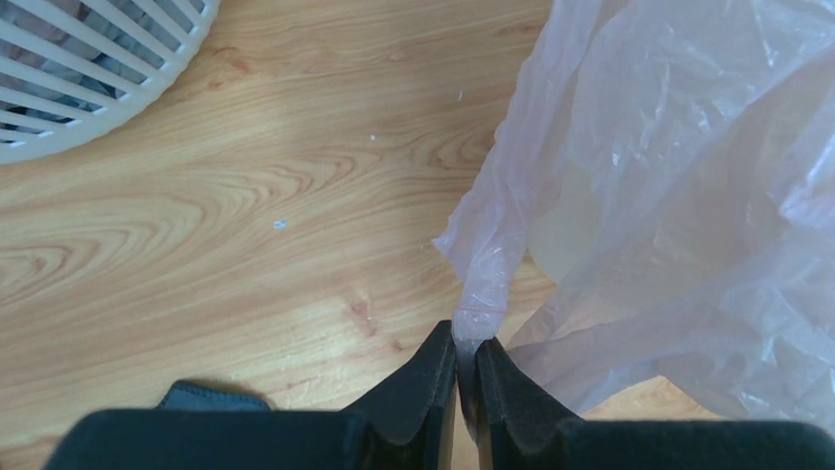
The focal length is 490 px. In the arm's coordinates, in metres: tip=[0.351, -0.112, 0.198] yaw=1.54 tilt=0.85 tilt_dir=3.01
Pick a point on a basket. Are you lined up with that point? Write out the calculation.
Basket: at (82, 56)
Where the gripper would land if it went straight down: (437, 293)
Gap right in the image ≈ -0.154 m
Gap up in the image ≈ 0.104 m
Image right, in the arm's axes = (cos(yaw), sin(yaw)) = (cos(1.54), sin(1.54)) = (0.031, 1.000)
Image up, in the arm's axes = (-sin(yaw), cos(yaw)) = (-1.000, 0.031)
Move = gap right × image right + gap up × image up = -0.154 × (0.031, 1.000) + 0.104 × (-1.000, 0.031) = (-0.109, -0.151) m
New position = tip + move = (0.351, -0.112) + (-0.109, -0.151) = (0.242, -0.263) m
Distance to move = √((-0.109)² + (-0.151)²) = 0.186 m
Lined up (within 0.02 m)? 0.186 ≥ 0.02, so no
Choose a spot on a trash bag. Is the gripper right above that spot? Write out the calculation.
Trash bag: at (727, 115)
Where the gripper would land if it went straight down: (437, 293)
Gap right in the image ≈ 0.147 m
Gap up in the image ≈ 0.103 m
Image right, in the arm's axes = (cos(yaw), sin(yaw)) = (cos(1.54), sin(1.54)) = (0.031, 1.000)
Image up, in the arm's axes = (-sin(yaw), cos(yaw)) = (-1.000, 0.031)
Move = gap right × image right + gap up × image up = 0.147 × (0.031, 1.000) + 0.103 × (-1.000, 0.031) = (-0.098, 0.150) m
New position = tip + move = (0.351, -0.112) + (-0.098, 0.150) = (0.253, 0.038) m
Distance to move = √((-0.098)² + 0.150²) = 0.179 m
Lined up (within 0.02 m)? 0.179 ≥ 0.02, so no
